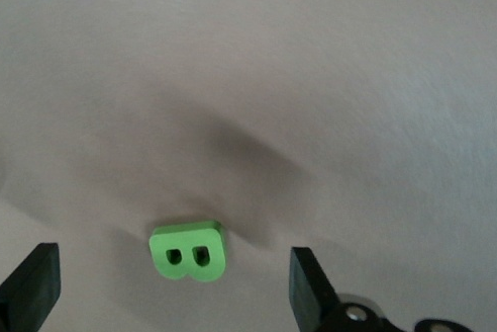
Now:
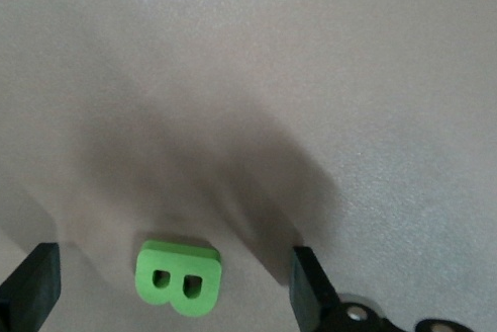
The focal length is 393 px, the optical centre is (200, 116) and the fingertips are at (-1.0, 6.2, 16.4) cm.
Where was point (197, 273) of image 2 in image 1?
[202, 244]
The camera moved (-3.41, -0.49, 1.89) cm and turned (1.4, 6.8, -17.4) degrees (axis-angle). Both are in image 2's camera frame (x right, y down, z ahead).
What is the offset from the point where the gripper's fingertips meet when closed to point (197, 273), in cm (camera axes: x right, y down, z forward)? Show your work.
Match in image 1: (202, 244)
Lens distortion: small
Without the rotation = (202, 244) rotated by (-1.4, -6.8, 17.4) degrees = (115, 244)
Shift in x = 115 - 197 = -82 px
Pixels from centre = 115 - 200 = -85 px
Depth = (focal length × move right - pixels from centre × move ahead) / shift = (393 × (-3.41) - (-85) × 1.89) / (-82) = (-1340.13 - (-160.65)) / (-82) = -1179.48 / (-82) = 14.4 cm
Right of the camera = (x - centre x) × depth / focal length = (197 - 200) × 14.4 / 393 = -0.1 cm
Down from the camera = (y - centre y) × depth / focal length = (273 - 116) × 14.4 / 393 = 5.8 cm
Offset = (right, down, depth) - fingertips = (-0.1, 5.8, 14.4) - (-1.0, 6.2, 16.4) = (0.9, -0.4, -2.0) cm
Would closing now pinch that exact spot? yes
